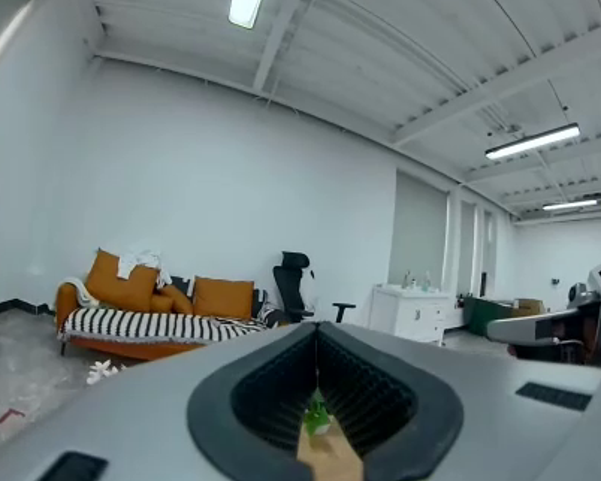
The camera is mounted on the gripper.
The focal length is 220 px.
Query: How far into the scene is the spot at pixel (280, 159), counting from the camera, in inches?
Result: roughly 92.7 inches
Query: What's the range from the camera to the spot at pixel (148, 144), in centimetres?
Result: roughly 186.2 centimetres
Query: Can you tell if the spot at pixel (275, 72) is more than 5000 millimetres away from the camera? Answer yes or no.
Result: no
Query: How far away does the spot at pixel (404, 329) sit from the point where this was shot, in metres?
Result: roughly 2.413 metres
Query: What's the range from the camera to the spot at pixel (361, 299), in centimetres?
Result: roughly 269.0 centimetres
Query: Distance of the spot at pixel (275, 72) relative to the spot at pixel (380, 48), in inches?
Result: roughly 43.7 inches
